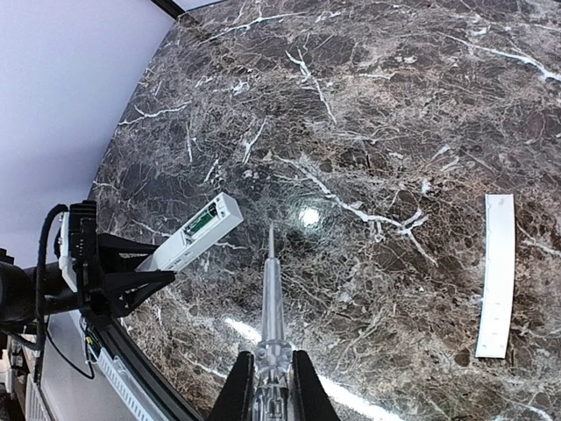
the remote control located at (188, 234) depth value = 29.6 cm
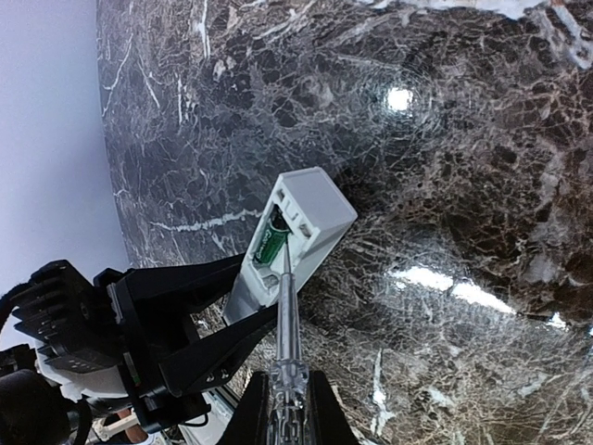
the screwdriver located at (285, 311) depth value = 10.7 cm
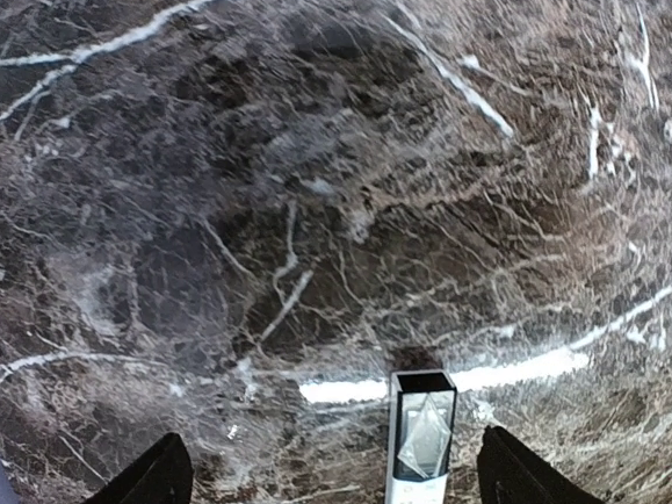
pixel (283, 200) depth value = 18.5 cm
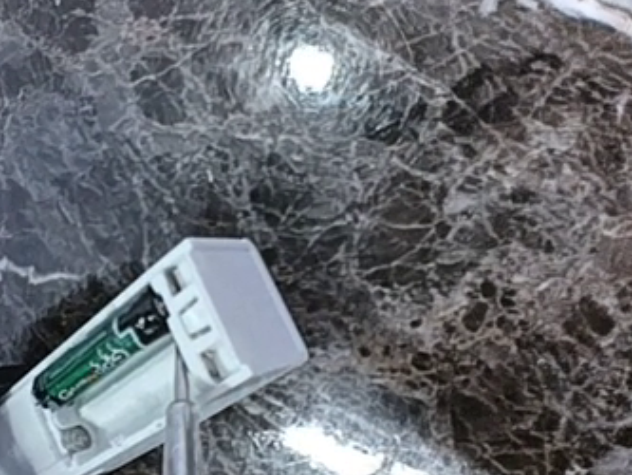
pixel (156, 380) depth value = 13.2 cm
